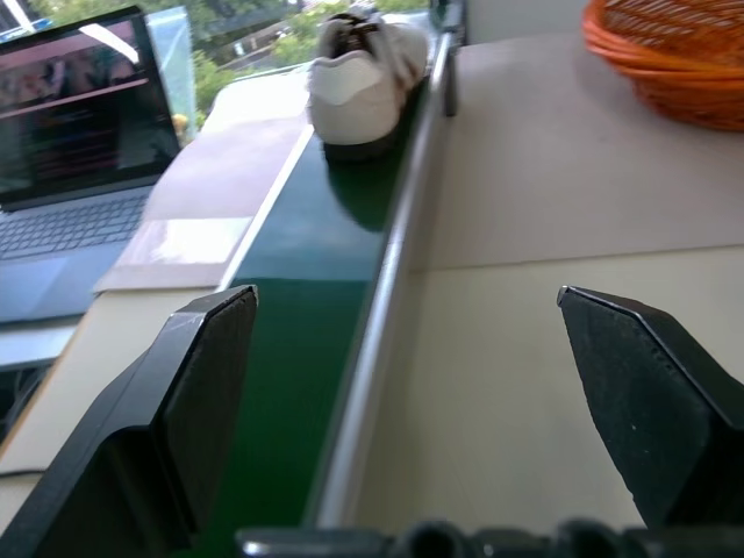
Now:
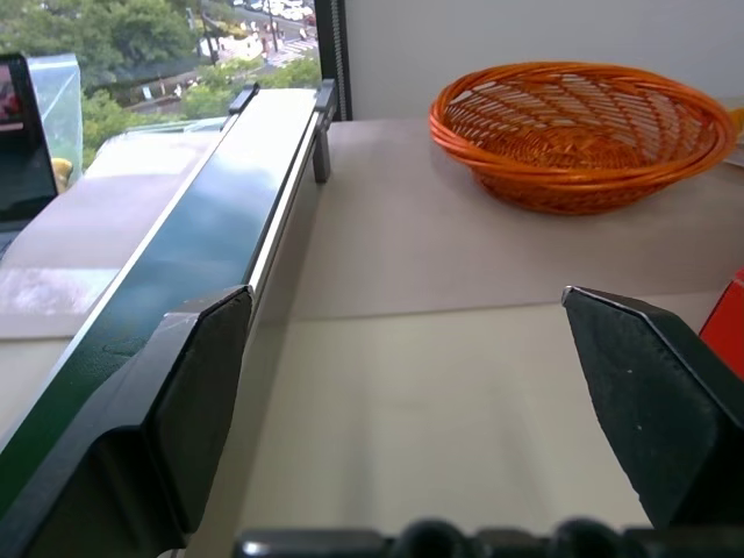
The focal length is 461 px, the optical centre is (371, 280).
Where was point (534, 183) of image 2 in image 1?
[743, 90]
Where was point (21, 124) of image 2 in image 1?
[145, 80]
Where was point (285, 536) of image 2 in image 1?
on the gripper
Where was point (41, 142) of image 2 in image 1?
[162, 97]
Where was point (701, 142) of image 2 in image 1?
out of view
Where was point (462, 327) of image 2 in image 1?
[645, 274]
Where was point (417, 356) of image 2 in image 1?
hidden
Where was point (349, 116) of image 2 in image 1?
[464, 43]
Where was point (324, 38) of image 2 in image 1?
out of view
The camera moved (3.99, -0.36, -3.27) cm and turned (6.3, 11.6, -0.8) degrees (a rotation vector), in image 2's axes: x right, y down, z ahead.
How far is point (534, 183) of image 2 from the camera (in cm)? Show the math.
Same point in image 1: (743, 90)
Lens distortion: too large to triangulate
Depth by eye ≈ 36.3 cm
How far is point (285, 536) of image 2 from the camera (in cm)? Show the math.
Same point in image 1: it moves with the camera, so can't triangulate
Depth by eye ≈ 5.1 cm
